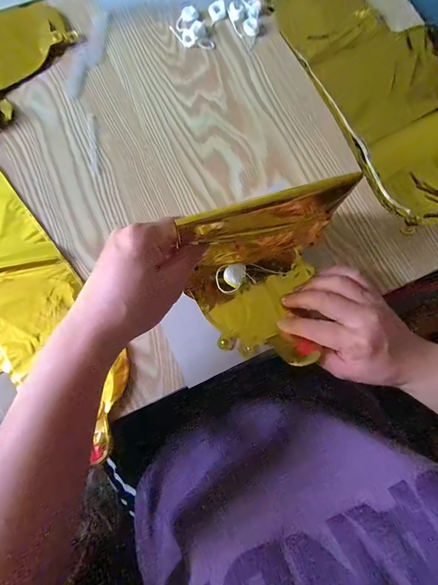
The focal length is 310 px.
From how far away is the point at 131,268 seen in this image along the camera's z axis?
0.680 ft

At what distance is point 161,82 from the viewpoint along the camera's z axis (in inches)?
15.14

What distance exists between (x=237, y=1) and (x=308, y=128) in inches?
8.03

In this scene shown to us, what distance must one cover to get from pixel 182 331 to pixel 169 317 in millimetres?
20

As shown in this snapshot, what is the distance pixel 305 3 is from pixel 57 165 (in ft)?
1.27

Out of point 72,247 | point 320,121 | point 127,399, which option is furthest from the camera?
point 320,121

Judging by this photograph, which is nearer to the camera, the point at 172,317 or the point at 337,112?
the point at 172,317

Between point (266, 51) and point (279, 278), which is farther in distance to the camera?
point (266, 51)

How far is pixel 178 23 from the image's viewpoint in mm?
401

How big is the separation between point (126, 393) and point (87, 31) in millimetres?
456

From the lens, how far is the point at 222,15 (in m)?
0.40

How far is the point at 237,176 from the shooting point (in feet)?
1.18

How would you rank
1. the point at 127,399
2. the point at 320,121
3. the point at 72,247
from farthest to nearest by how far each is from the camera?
the point at 320,121 > the point at 72,247 > the point at 127,399

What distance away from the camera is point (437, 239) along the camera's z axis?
13.56 inches

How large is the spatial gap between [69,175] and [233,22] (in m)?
0.29

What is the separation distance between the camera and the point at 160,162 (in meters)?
0.36

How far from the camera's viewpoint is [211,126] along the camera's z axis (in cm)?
37.2

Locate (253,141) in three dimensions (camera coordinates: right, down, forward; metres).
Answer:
(0.041, -0.182, 0.370)

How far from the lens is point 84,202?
349mm

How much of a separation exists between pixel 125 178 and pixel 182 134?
0.09 metres

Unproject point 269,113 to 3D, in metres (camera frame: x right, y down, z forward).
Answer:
(0.062, -0.219, 0.377)

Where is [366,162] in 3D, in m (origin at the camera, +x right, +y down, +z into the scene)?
(0.171, -0.151, 0.357)

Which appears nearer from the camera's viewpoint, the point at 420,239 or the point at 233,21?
the point at 420,239
